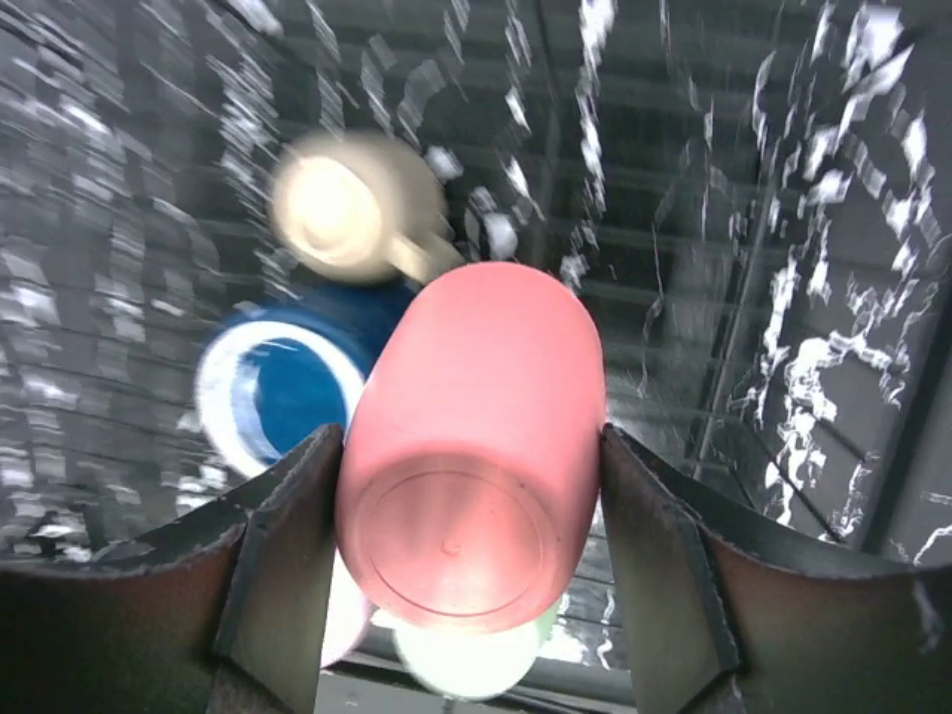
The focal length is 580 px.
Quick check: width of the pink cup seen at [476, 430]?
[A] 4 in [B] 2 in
[B] 2 in
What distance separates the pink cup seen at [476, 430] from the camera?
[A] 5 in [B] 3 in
[A] 5 in
